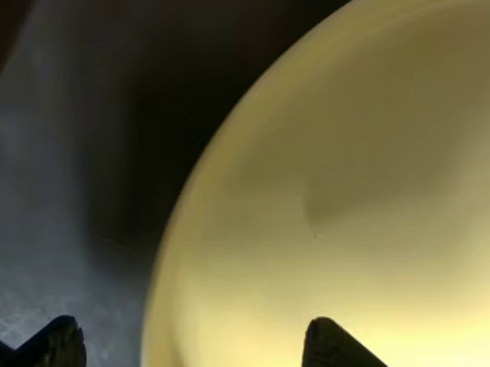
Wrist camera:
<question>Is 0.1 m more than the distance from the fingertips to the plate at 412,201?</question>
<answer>yes</answer>
